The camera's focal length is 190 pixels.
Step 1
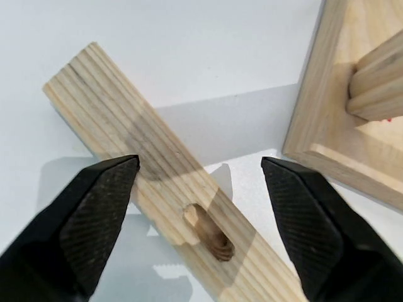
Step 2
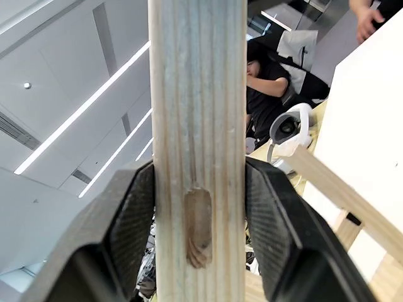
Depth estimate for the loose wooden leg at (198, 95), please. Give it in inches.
3.2
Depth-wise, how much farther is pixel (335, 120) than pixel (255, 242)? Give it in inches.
20.5
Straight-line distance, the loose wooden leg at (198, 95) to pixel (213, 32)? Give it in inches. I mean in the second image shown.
1.1
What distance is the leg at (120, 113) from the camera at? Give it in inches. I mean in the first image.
4.2
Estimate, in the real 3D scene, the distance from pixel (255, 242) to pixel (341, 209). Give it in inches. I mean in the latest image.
7.8
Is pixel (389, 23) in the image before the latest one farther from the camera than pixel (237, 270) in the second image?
Yes.
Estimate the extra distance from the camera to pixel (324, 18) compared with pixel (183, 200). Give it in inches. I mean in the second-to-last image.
2.1
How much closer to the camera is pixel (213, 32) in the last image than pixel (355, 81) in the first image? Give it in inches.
2.0
